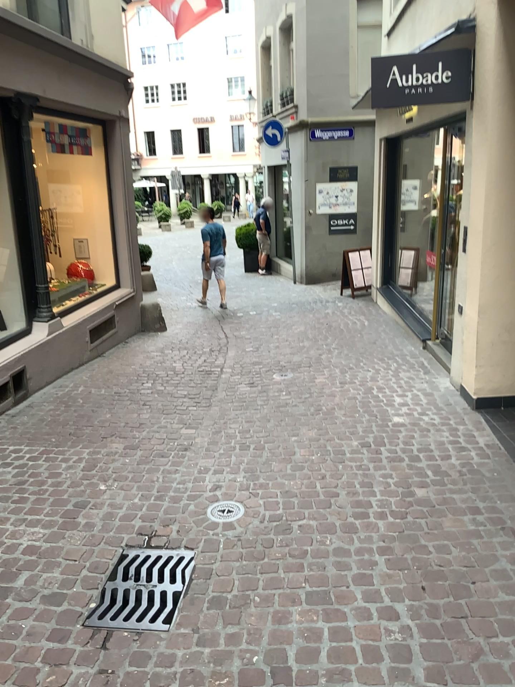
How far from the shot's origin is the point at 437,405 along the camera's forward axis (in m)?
4.35

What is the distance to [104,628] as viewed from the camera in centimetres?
226

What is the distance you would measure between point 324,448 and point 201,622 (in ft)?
5.49

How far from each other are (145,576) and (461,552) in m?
1.42

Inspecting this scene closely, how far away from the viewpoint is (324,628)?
2184mm

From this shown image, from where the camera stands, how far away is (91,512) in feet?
10.0

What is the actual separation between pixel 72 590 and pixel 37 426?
1.95 m

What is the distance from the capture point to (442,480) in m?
3.23

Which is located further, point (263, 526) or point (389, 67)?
point (389, 67)

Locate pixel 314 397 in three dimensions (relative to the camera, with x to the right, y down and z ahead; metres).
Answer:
(0.47, 0.50, 4.70)

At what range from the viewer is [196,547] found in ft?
9.01

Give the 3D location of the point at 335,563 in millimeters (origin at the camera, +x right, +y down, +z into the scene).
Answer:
(353, 1018, 2551)

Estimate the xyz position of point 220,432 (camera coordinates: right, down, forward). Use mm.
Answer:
(-262, 690, 4094)

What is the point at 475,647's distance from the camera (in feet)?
6.68

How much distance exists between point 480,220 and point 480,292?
53 cm

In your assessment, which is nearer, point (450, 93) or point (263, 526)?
point (263, 526)

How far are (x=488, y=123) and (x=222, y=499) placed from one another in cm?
301

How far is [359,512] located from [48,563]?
153cm

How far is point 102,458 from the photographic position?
3.68 meters

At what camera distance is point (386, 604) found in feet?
7.46
